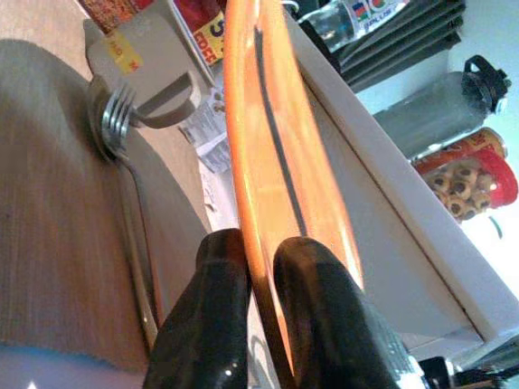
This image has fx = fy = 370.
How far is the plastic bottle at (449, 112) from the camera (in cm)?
70.8
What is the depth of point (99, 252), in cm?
17.0
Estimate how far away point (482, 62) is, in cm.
62.3
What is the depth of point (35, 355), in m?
0.111
